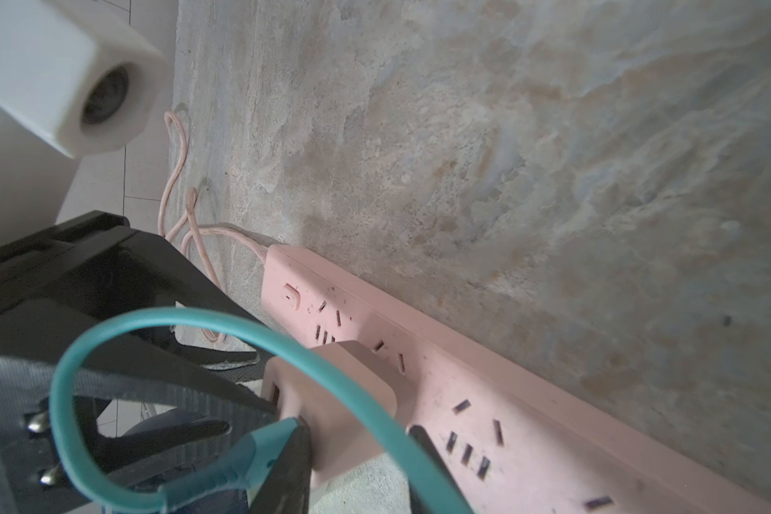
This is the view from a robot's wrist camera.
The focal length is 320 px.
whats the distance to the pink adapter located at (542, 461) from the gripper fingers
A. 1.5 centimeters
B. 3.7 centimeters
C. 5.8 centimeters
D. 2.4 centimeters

C. 5.8 centimeters

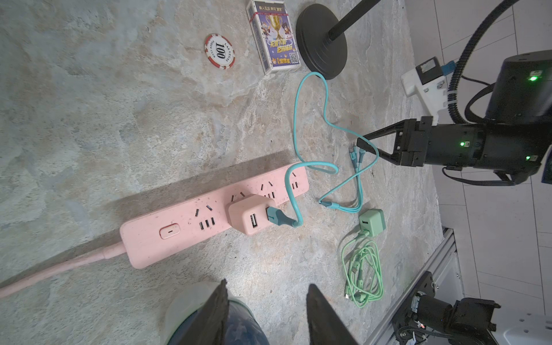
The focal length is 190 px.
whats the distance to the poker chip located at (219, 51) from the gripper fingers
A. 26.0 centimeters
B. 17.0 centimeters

A. 26.0 centimeters

